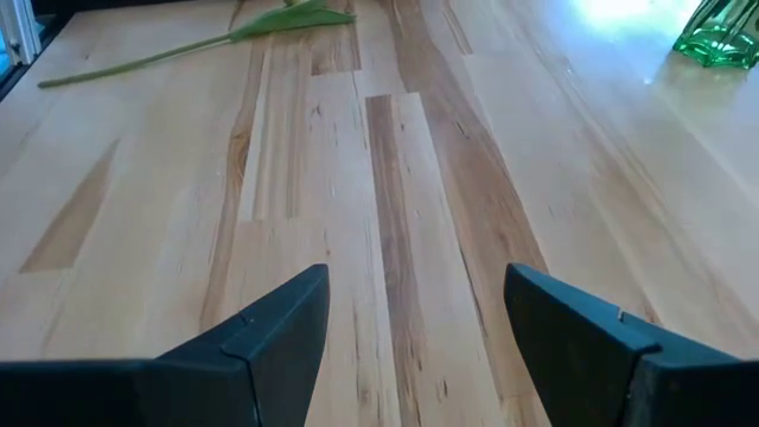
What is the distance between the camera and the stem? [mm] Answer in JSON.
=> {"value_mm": 349}
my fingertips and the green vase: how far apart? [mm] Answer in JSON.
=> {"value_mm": 351}
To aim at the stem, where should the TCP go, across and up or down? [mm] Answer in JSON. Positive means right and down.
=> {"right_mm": -285, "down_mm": -51}
